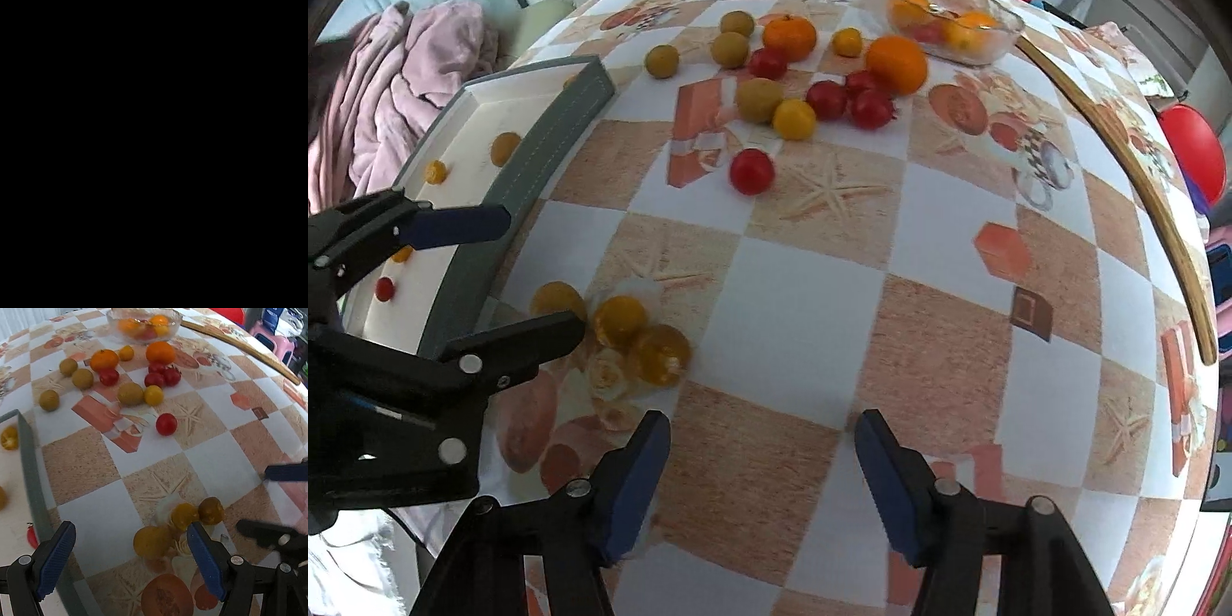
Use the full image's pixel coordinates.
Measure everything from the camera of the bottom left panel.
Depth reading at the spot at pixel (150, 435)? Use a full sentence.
The camera is separated from the spot at pixel (150, 435) by 7.0 inches.

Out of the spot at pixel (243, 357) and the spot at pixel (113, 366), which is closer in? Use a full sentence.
Of the spot at pixel (243, 357) and the spot at pixel (113, 366), the one in front from the camera's view is the spot at pixel (113, 366).

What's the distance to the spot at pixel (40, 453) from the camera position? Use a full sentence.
The spot at pixel (40, 453) is at a depth of 6.2 inches.

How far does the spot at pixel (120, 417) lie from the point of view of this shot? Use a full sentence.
By my estimate, the spot at pixel (120, 417) is 7.2 inches from the camera.

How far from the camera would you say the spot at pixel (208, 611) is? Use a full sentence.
From the viewpoint of this photo, the spot at pixel (208, 611) is 4.4 inches away.

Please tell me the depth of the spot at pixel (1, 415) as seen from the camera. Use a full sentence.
The z-distance from the camera to the spot at pixel (1, 415) is 6.9 inches.

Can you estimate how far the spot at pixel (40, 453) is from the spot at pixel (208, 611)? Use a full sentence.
The Euclidean distance from the spot at pixel (208, 611) to the spot at pixel (40, 453) measures 8.6 inches.

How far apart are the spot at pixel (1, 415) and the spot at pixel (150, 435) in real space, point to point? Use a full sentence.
The 3D distance between the spot at pixel (1, 415) and the spot at pixel (150, 435) comes to 8.1 inches.

